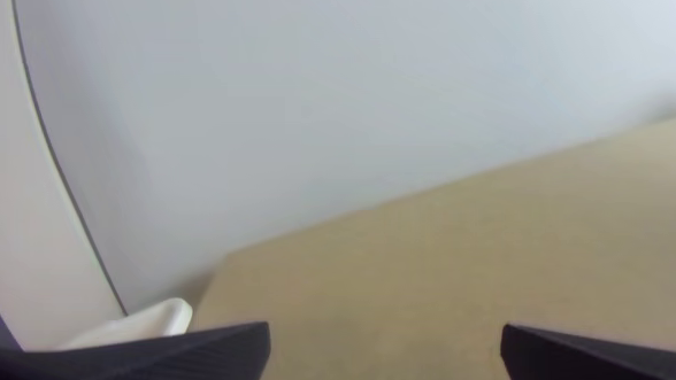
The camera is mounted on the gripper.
From this vantage point, how far off is pixel (642, 157)? No need to be exact. Say it as you would aloud.
thirty-eight centimetres
Q: distance between pixel (634, 97) and pixel (675, 183)? No need to be exact. Say it as you would aloud.
forty-five centimetres
How far apart are pixel (499, 331) and pixel (164, 353) in real space, point to point? No need to be exact. Say it as you would aloud.
twenty-two centimetres
What distance is pixel (499, 331) from the camera at? No need to be exact. Say it as you would aloud.
twenty-two centimetres
checking depth order, pixel (634, 97) or pixel (164, 353) nearer the camera?
pixel (164, 353)
Depth reading at pixel (476, 88)? No need to be exact. Say it as you would aloud.
sixty-three centimetres
Please verify whether the lens is less than 200 centimetres from pixel (331, 165). Answer yes or no.
yes
What distance is pixel (675, 183) from the camera at? No need to be exact. Say it as you would aloud.
thirty centimetres
